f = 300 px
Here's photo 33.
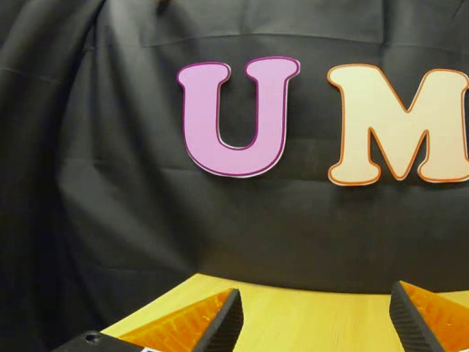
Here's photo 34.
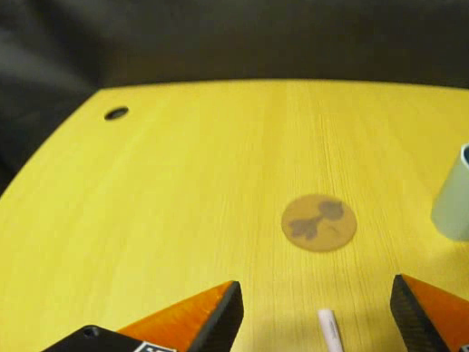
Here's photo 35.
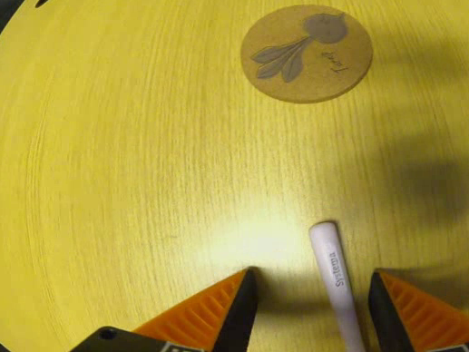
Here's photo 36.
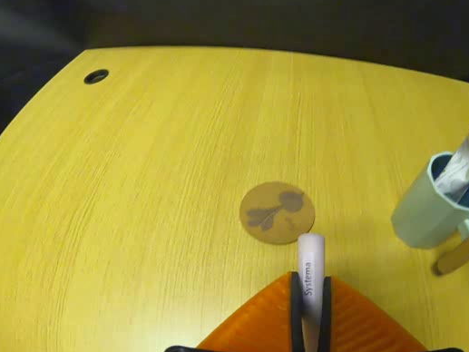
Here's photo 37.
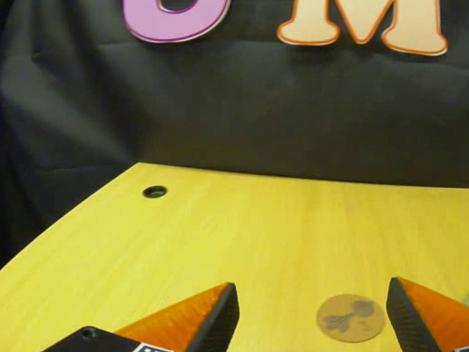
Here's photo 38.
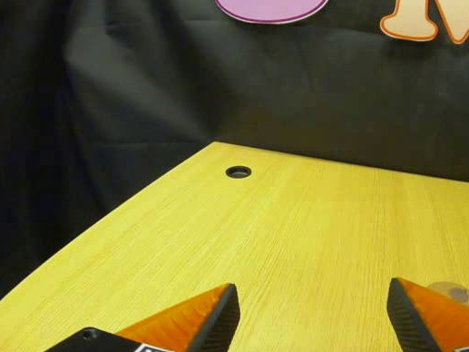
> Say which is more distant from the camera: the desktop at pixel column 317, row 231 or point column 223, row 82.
point column 223, row 82
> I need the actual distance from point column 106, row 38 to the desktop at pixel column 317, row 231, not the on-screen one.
750 mm
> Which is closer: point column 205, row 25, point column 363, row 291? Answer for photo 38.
point column 363, row 291
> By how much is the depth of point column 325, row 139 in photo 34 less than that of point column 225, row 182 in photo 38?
127 mm
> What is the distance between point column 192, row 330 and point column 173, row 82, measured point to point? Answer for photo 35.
161 mm
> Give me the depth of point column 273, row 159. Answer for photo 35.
155 mm
